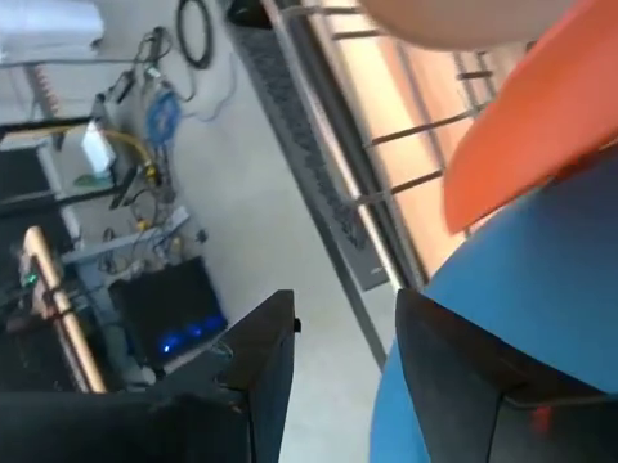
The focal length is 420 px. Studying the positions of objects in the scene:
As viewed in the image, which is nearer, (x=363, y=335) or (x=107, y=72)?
(x=363, y=335)

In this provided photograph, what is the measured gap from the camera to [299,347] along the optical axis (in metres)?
2.02

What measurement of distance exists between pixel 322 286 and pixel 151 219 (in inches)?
60.85

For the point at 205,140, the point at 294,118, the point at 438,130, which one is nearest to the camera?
the point at 438,130

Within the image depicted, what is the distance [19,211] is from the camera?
2.43m

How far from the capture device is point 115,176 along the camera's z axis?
8.946ft

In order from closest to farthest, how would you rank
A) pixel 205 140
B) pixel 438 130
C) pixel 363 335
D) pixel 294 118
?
pixel 438 130 < pixel 294 118 < pixel 363 335 < pixel 205 140

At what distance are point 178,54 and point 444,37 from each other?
209.1 cm

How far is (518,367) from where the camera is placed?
0.214 feet

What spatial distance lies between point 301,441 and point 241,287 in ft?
2.94

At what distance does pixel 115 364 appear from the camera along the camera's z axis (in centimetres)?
213.1

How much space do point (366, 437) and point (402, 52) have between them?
1844 millimetres

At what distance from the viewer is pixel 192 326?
234.3cm

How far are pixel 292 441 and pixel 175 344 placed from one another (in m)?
0.85

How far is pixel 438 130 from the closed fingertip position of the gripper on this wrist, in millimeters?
263

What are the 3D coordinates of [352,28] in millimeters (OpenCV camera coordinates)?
(38, -179, 368)

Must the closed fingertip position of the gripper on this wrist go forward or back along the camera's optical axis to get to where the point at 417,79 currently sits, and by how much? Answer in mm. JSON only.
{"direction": "forward", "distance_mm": 227}

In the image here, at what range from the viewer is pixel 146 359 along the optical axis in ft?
7.15

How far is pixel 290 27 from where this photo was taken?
40.1 centimetres

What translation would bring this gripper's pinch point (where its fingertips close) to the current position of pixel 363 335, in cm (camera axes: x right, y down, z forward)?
(20.8, 39.7, 156.0)

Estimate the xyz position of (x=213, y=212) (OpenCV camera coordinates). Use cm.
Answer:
(-51.4, -9.9, 224.6)

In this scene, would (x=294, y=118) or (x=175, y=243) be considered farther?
(x=175, y=243)

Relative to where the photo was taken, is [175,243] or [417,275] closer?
[417,275]

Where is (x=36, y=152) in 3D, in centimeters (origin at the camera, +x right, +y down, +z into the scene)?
(-260.1, -75.5, 398.5)

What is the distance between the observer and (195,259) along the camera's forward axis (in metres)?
2.50

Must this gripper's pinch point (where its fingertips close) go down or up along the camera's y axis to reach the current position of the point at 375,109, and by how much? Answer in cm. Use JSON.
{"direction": "up", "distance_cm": 12.9}

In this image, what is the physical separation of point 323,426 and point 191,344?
33.75 inches
